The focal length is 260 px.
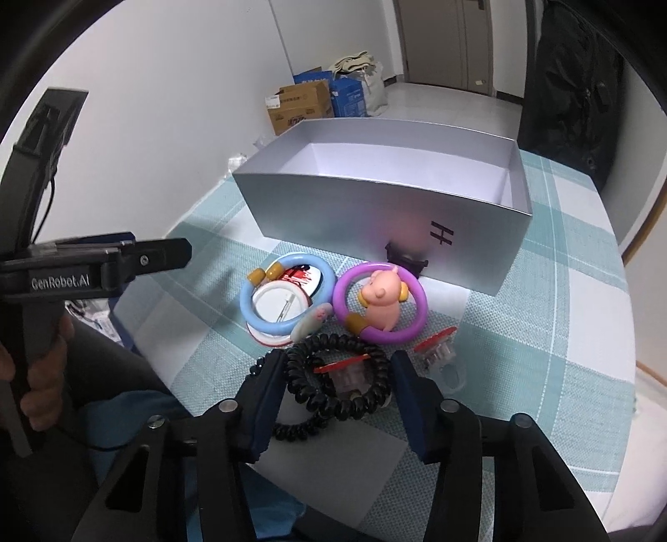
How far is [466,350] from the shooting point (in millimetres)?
122

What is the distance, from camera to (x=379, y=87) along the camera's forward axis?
1211 millimetres

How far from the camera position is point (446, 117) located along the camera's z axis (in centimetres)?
122.7

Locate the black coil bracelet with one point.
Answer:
(340, 386)

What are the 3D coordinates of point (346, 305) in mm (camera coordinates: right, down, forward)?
(3, 9, 142)

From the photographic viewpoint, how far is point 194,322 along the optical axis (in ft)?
0.54

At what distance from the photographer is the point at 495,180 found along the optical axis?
0.532ft

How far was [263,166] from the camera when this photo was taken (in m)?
0.18

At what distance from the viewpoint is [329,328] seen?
0.477 ft

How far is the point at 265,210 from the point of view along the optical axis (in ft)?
0.57

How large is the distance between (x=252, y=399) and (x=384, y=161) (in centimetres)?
20.4

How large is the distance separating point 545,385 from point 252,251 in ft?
0.73

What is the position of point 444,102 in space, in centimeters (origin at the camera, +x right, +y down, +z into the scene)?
(75.4, -135.8, 139.5)

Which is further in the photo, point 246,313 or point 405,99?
point 405,99

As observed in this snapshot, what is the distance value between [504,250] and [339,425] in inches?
4.65

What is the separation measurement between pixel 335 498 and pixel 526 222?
0.15 m

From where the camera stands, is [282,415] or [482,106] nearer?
[282,415]

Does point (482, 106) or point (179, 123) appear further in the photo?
point (482, 106)
